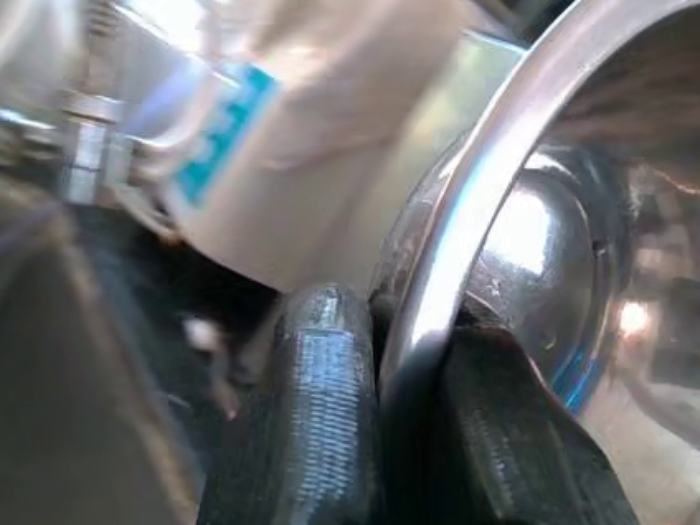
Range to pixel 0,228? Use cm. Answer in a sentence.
Relative to the camera, pixel 0,228 sits at a depth of 42.5 cm.

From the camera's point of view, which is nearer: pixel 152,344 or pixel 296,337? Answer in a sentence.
Comparing pixel 152,344 and pixel 296,337, the smaller distance from the camera belongs to pixel 296,337.

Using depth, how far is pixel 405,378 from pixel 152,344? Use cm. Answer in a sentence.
The segment joining pixel 405,378 and pixel 152,344 has a length of 30.2 cm.

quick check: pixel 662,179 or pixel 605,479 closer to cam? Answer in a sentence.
Of pixel 662,179 and pixel 605,479, the shallower in depth is pixel 605,479.

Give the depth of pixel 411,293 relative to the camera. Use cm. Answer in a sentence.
The picture puts pixel 411,293 at a depth of 7.4 cm.

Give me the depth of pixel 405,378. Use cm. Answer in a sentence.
From where the picture was taken, pixel 405,378 is about 7.4 cm away.

